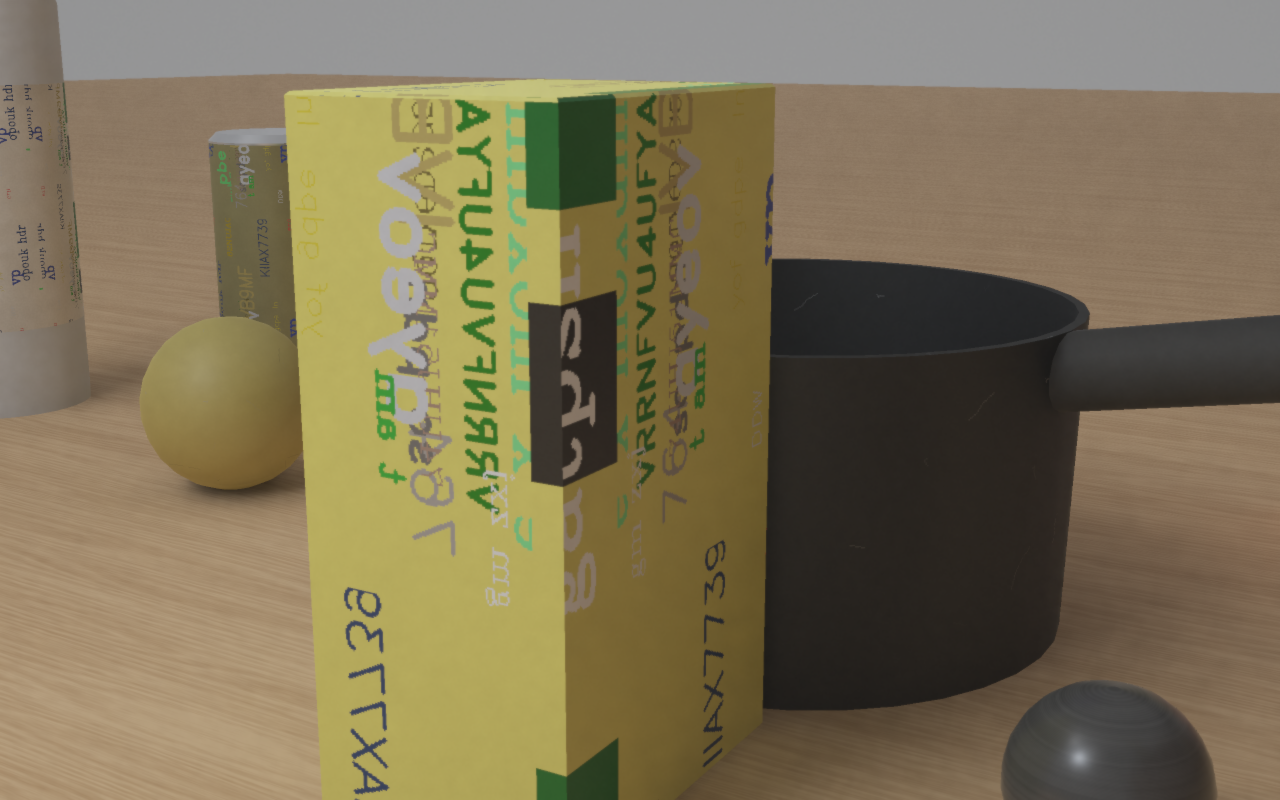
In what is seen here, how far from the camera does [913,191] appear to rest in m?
1.69

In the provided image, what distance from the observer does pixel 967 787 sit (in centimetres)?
35.8

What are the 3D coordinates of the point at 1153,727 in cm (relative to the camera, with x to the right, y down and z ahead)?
(10.1, 6.5, 30.0)

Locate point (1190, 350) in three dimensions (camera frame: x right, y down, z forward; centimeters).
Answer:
(13.8, -1.2, 38.1)

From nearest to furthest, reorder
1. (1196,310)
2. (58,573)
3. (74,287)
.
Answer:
(58,573), (74,287), (1196,310)

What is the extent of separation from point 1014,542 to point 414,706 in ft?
0.57

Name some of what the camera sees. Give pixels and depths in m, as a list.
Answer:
- ball (224, 403): 0.556 m

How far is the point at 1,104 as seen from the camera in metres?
0.67

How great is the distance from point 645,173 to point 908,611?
151 mm

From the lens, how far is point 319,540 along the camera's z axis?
0.33 metres

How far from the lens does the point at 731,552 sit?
362mm

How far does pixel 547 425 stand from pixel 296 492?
1.048ft

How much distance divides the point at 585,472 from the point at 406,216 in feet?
0.20

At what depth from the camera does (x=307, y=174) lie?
0.31m

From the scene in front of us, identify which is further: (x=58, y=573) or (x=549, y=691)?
(x=58, y=573)

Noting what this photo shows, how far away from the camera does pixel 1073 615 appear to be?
0.46 metres

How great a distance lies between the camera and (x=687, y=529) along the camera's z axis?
340 millimetres

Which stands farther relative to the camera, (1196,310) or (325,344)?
(1196,310)
